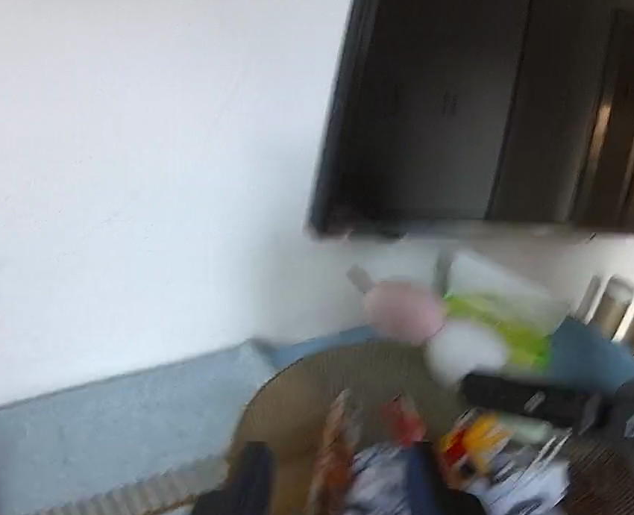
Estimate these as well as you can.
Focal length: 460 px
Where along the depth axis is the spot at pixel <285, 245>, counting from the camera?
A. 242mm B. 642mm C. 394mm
C
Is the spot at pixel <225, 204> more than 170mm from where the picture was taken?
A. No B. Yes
B
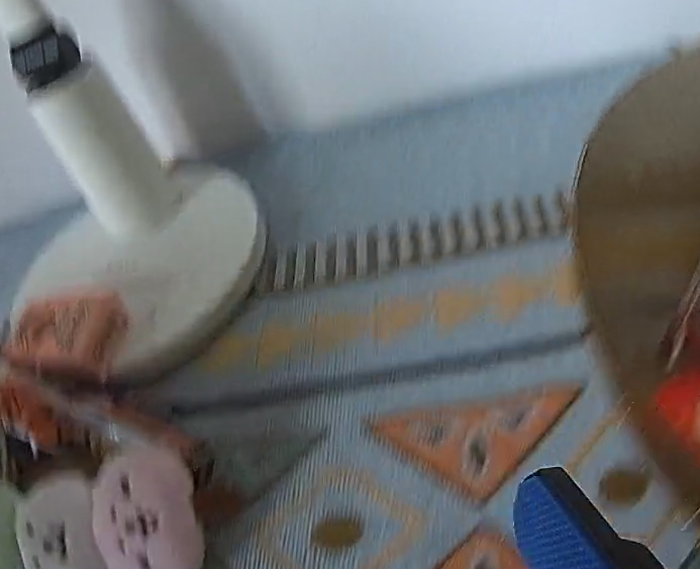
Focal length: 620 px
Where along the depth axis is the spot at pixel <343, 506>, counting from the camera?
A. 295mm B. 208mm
B
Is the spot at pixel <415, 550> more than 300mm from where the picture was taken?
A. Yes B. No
B
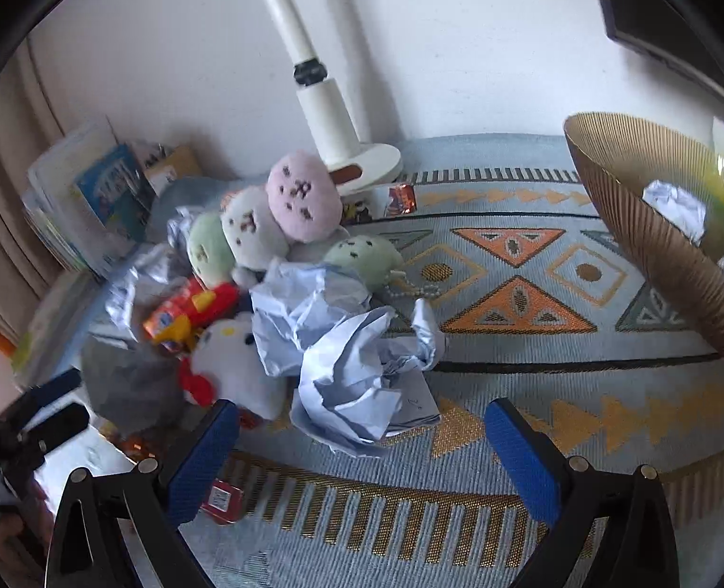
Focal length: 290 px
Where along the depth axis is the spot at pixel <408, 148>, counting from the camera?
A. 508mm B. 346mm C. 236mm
B
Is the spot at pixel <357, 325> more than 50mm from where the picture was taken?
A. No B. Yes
B
